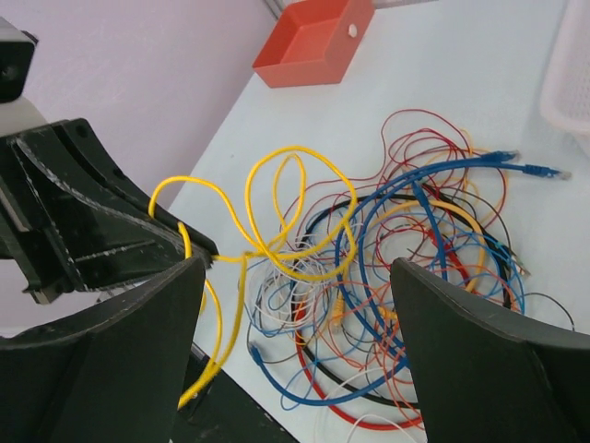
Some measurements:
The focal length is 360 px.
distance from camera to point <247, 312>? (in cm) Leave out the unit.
53.5
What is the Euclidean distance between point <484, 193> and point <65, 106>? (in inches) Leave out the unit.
27.5
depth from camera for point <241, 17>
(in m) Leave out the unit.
0.826
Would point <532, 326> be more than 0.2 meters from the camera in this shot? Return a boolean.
false
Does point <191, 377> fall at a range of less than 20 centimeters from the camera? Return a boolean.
false
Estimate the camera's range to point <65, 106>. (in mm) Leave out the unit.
642
